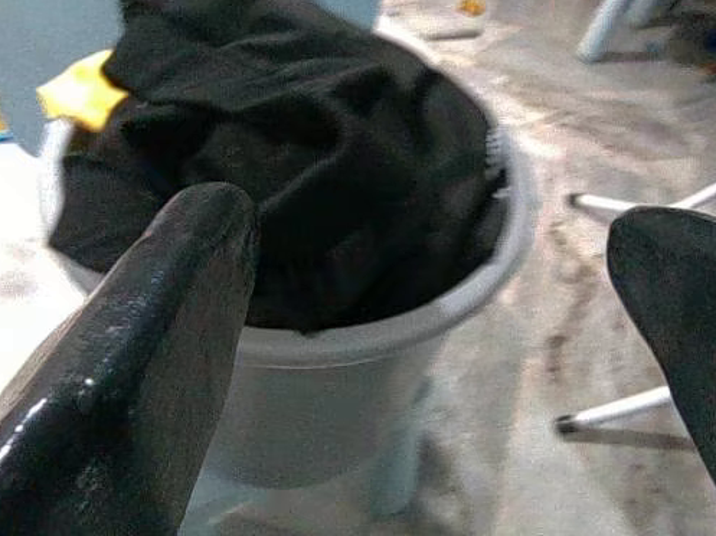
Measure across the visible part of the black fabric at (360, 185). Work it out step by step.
Real size: about 22.6 cm
Edge pixels: (123, 102), (497, 234)
Size in the image = sqrt((497 - 123)^2 + (234 - 102)^2) = 397 px
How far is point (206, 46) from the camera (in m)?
0.325
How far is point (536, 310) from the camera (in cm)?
105.1
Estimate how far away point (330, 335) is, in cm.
28.3
